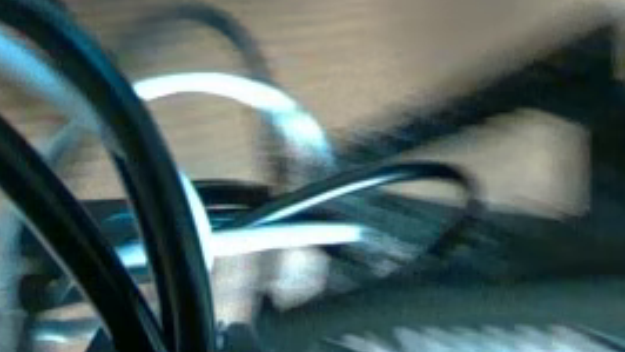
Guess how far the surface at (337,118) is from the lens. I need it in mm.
Around 311 mm
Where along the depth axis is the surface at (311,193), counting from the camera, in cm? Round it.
Around 17 cm
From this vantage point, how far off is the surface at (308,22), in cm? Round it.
Around 29 cm
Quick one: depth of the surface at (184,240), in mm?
Around 82 mm
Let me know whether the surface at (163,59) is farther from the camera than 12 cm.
Yes
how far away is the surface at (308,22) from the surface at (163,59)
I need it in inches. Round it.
Around 3 in
